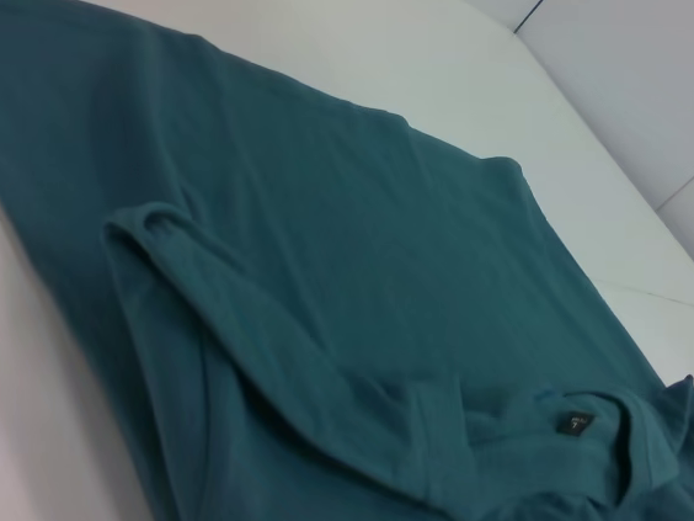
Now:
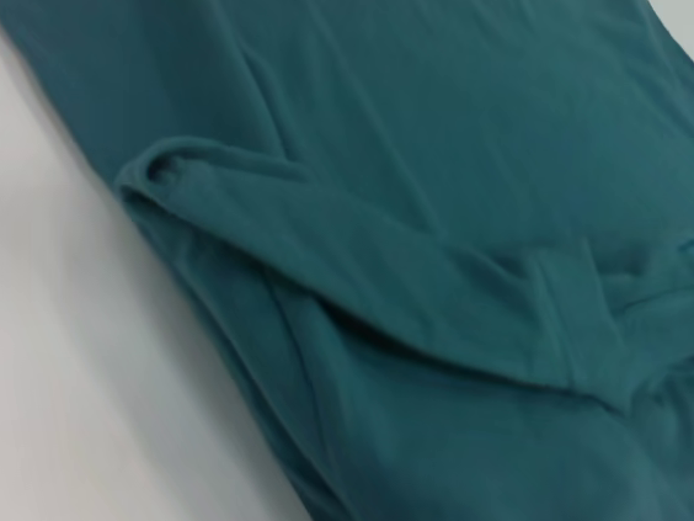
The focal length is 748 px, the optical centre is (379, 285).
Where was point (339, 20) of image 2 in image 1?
[265, 166]
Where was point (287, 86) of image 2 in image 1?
[213, 214]
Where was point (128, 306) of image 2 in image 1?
[42, 384]
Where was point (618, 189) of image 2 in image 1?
[490, 341]
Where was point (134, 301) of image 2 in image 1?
[49, 381]
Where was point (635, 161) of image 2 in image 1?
[507, 321]
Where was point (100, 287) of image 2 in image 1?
[19, 365]
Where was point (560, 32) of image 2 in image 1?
[454, 204]
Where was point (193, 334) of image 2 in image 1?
[98, 417]
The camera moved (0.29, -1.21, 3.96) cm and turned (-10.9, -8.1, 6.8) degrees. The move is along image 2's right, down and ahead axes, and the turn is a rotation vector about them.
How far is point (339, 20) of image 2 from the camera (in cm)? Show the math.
In image 1: (265, 166)
Lens distortion: small
With the camera's turn undone = (265, 166) rotated by (10.9, 8.1, -6.8) degrees = (346, 25)
Shift in x = 346 - 339 = 7 px, too small to triangulate
Depth by eye: about 38.9 cm
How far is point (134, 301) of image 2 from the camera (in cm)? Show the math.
In image 1: (49, 381)
Lens distortion: small
With the camera's turn undone = (49, 381) rotated by (10.9, 8.1, -6.8) degrees = (176, 267)
Shift in x = 176 - 134 = 42 px
Pixels from centre = 176 - 379 = -203 px
Depth = (focal length * move right - pixels from centre * move ahead) / shift = (748 * 0.29 - (-203) * 3.96) / 42 = (216.92 - (-803.88)) / 42 = 1020.8 / 42 = 24.3 cm
